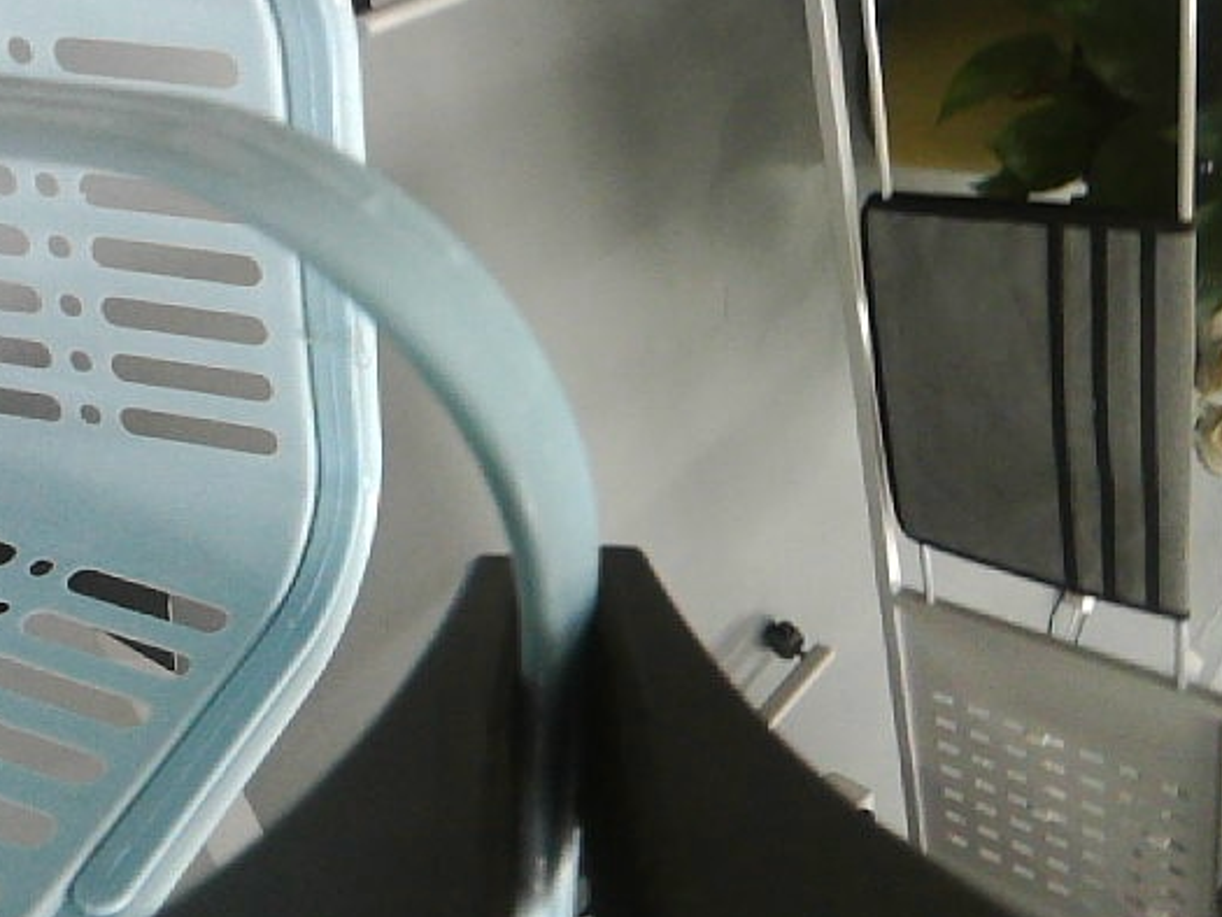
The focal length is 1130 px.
> Can the hand, opened 70cm, get around the grey fabric pocket seen at column 1032, row 322?
yes
> Find the depth of the grey fabric pocket seen at column 1032, row 322. Round it.
about 107cm
